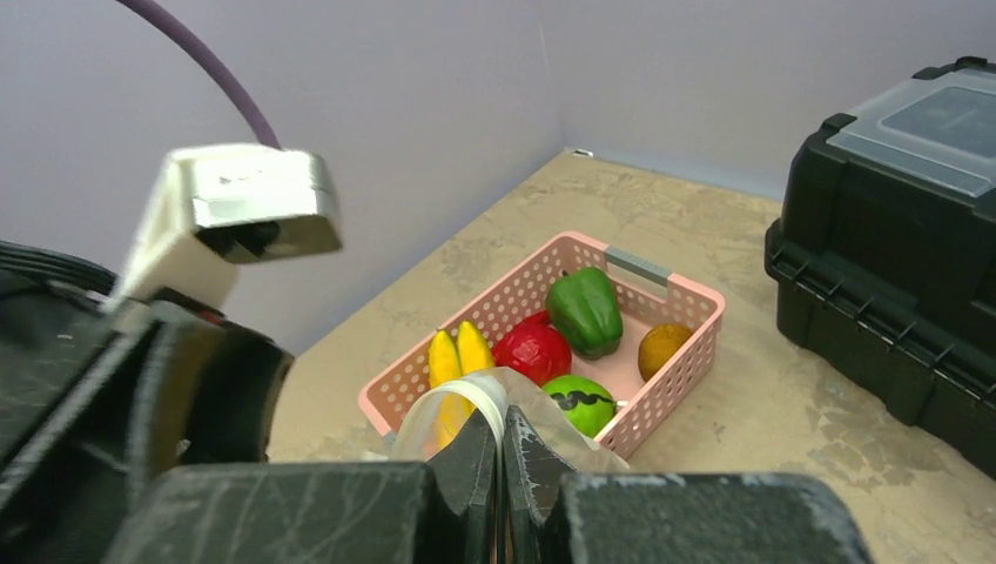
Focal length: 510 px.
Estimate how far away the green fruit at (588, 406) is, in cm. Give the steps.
Real span ≈ 5.5 cm
Opposite edges: (559, 377), (606, 424)
Span in the image = √((606 - 559)² + (424 - 377)²) = 66 px
Depth = focal length · real span / span in the image = 510 · 5.5 / 66 = 42.5 cm
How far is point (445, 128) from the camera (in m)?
0.740
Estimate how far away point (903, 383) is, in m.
0.384
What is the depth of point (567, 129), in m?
0.886
